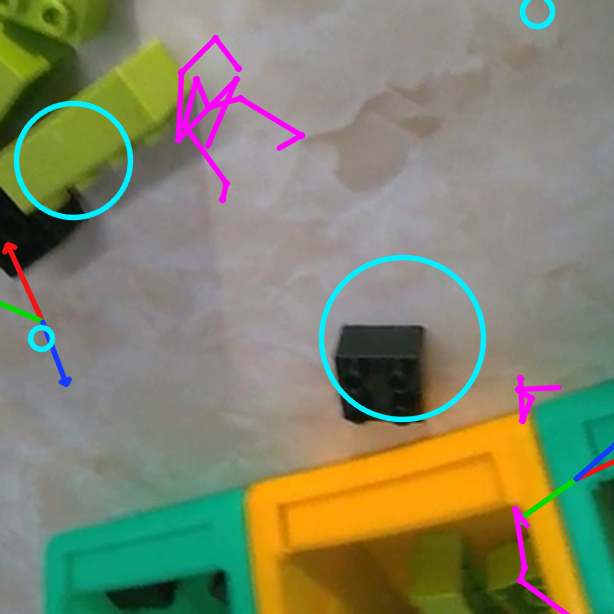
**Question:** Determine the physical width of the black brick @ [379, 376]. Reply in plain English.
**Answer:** 3.1cm

